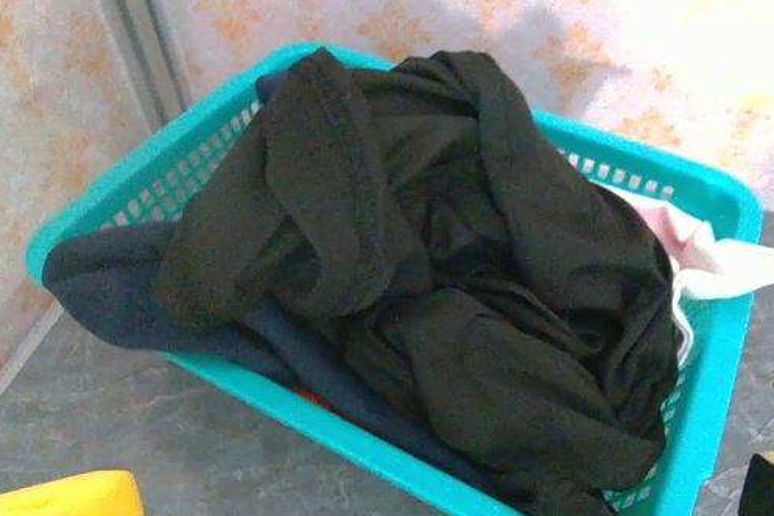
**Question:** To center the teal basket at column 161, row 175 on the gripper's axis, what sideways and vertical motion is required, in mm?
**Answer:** It's 175 millimetres to the left and 48 millimetres down in the gripper's frame.

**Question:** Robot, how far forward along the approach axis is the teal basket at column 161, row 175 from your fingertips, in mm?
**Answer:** Still 295 millimetres.

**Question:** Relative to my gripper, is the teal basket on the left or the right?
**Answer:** Left!

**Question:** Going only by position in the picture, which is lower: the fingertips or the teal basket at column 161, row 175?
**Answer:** The fingertips are lower in the picture.

